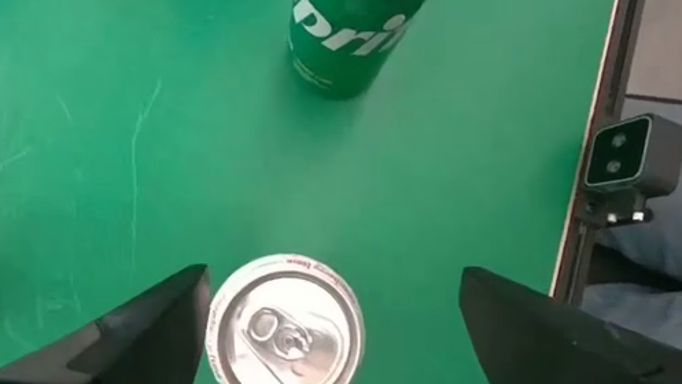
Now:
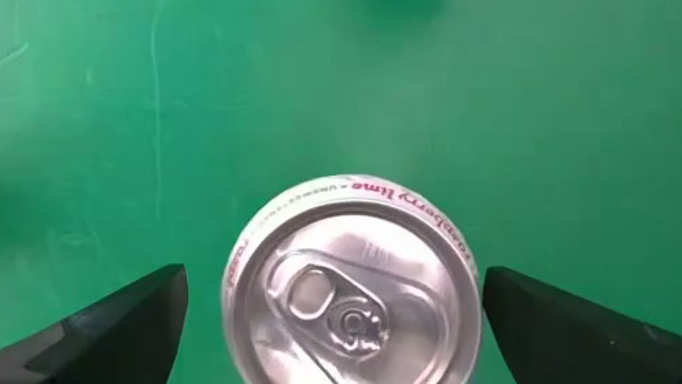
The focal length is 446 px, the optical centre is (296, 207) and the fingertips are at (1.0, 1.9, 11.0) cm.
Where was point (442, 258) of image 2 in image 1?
[339, 303]
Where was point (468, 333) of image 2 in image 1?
[354, 346]
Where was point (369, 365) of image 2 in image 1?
[298, 367]
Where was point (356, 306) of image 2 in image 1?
[289, 331]
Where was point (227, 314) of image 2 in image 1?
[212, 341]
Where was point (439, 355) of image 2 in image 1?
[338, 361]
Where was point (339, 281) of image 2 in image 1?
[280, 317]
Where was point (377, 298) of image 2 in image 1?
[302, 326]
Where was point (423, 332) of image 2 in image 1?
[328, 347]
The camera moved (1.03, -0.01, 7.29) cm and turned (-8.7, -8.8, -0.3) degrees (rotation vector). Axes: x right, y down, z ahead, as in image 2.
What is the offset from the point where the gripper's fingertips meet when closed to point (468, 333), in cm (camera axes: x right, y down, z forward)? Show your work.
Same point in image 1: (354, 346)
Lens distortion: small
With the camera's turn undone = (354, 346) rotated by (8.7, 8.8, 0.3) degrees = (422, 278)
Parallax in y = 278 − 333 = -55 px
Pixels from centre = 278 − 207 = 71 px
Depth = (focal length × move down − pixels from centre × move ahead) / parallax = (446 × (-0.01) − 71 × 7.29) / (-55) = (-4.46 − 517.59) / (-55) = -522.05 / (-55) = 9.5 cm
Right of the camera = (x − centre x) × depth / focal length = (468 − 296) × 9.5 / 446 = 3.7 cm
Down from the camera = (y − centre y) × depth / focal length = (333 − 207) × 9.5 / 446 = 2.7 cm
Offset = (right, down, depth) − fingertips = (3.7, 2.7, 9.5) − (1.0, 1.9, 11.0) = (2.7, 0.8, -1.5) cm
If I closed now, would that point be between the fingertips? maybe
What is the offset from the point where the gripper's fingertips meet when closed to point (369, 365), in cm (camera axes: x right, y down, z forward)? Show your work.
Same point in image 1: (298, 367)
Lens distortion: small
With the camera's turn undone = (298, 367) rotated by (8.7, 8.8, 0.3) degrees = (365, 295)
Parallax in y = 295 − 365 = -70 px
Pixels from centre = 295 − 207 = 88 px
Depth = (focal length × move down − pixels from centre × move ahead) / parallax = (446 × (-0.01) − 88 × 7.29) / (-70) = (-4.46 − 641.52) / (-70) = -645.98 / (-70) = 9.2 cm
Right of the camera = (x − centre x) × depth / focal length = (369 − 296) × 9.2 / 446 = 1.5 cm
Down from the camera = (y − centre y) × depth / focal length = (365 − 207) × 9.2 / 446 = 3.3 cm
Offset = (right, down, depth) − fingertips = (1.5, 3.3, 9.2) − (1.0, 1.9, 11.0) = (0.5, 1.4, -1.8) cm
If I closed now, would that point be between the fingertips? yes
